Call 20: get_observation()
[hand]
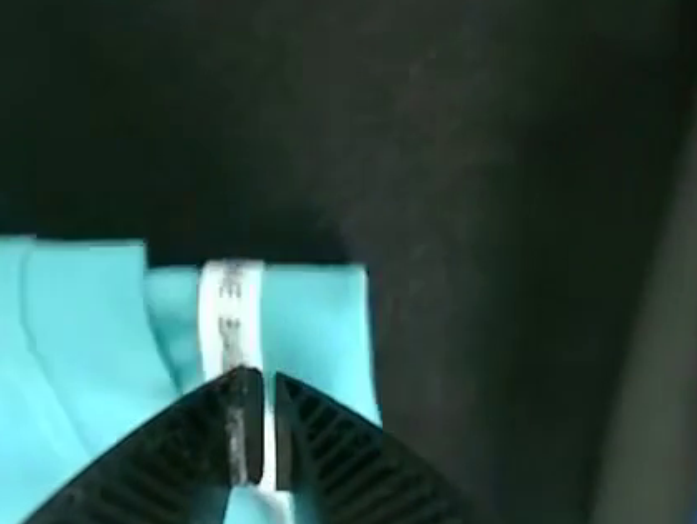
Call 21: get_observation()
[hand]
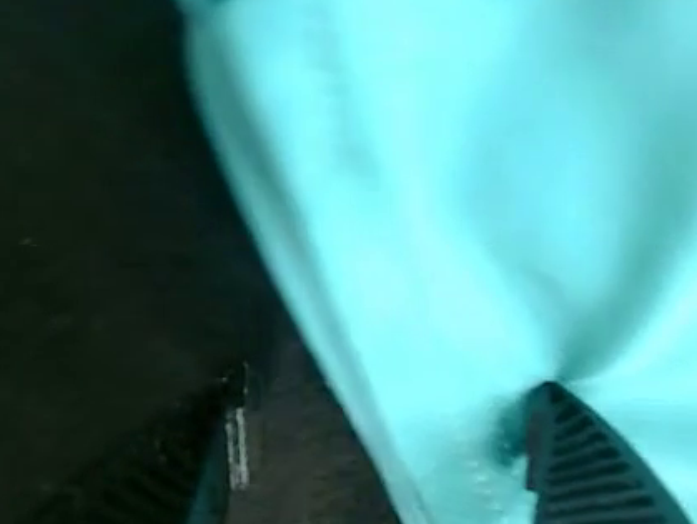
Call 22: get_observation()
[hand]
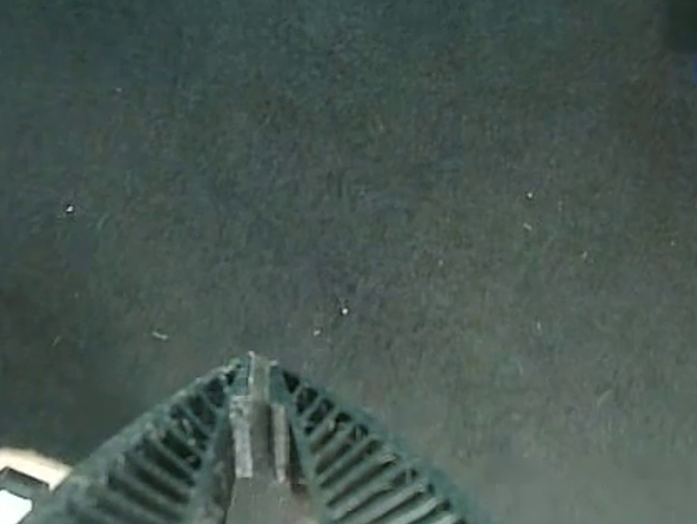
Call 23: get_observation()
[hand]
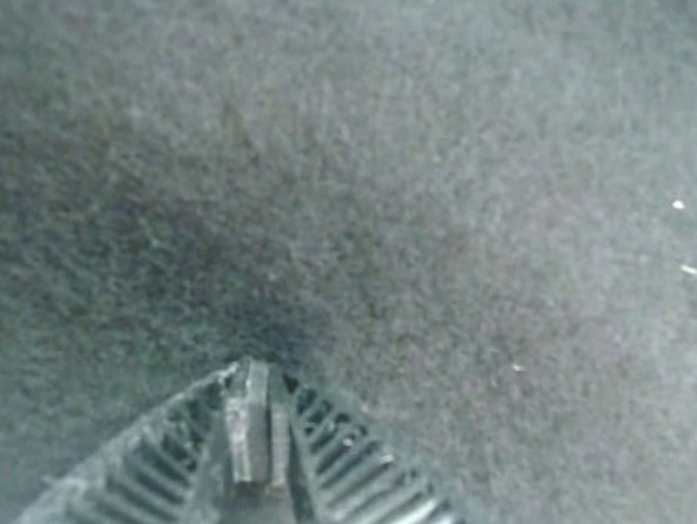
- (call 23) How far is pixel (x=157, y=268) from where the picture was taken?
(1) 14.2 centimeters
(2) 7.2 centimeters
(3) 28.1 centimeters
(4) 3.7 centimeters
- 1
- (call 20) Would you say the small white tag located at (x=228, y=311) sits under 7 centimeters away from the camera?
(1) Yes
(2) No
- 2
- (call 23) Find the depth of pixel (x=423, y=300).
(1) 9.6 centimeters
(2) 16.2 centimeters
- 2
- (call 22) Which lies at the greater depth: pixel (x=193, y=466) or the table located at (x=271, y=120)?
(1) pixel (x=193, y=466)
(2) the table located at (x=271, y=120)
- 2
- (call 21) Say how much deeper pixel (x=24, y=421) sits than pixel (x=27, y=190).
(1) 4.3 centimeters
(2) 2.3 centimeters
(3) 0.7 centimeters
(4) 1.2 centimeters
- 2
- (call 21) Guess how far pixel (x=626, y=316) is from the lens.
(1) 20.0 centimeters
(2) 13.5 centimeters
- 2
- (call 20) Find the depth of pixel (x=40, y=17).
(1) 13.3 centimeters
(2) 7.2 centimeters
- 1
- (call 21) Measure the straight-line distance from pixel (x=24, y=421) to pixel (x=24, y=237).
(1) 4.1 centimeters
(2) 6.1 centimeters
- 1
